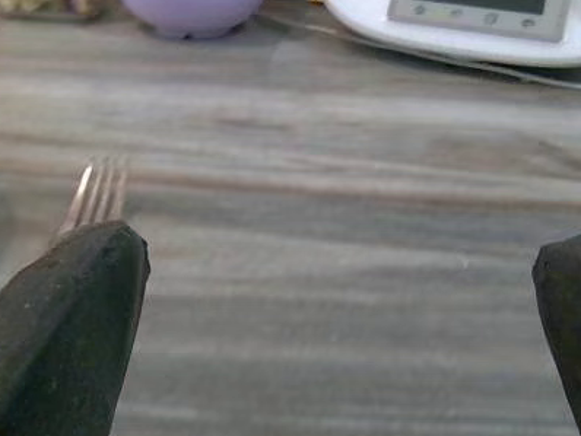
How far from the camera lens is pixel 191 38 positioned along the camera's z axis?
47.6 cm

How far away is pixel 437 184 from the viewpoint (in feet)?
0.97

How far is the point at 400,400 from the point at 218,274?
85 millimetres

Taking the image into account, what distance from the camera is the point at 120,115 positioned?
1.141 feet

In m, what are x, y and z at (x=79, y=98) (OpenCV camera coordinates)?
(-0.133, -0.076, 0.368)

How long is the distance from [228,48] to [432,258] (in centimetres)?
28.4

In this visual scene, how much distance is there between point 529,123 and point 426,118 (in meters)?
0.06

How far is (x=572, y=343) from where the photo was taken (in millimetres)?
90

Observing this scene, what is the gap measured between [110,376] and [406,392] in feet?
0.40

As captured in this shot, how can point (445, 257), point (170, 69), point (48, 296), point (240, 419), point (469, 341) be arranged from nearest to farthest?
point (48, 296)
point (240, 419)
point (469, 341)
point (445, 257)
point (170, 69)

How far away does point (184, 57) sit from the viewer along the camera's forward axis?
0.44m

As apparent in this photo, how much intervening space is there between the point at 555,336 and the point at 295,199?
0.19m

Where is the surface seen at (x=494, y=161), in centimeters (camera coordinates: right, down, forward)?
(11.1, -3.1, 32.1)

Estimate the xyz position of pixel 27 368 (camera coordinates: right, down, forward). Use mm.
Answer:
(-27, 16, 61)

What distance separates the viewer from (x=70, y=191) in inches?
10.80

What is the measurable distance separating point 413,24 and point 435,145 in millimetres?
135

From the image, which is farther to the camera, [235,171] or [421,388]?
[235,171]

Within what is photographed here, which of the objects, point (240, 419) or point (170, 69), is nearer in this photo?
point (240, 419)

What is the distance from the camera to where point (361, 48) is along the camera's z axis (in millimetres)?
472

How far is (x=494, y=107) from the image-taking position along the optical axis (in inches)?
15.15

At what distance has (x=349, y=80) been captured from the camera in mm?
412

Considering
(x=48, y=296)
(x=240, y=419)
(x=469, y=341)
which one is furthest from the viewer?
(x=469, y=341)
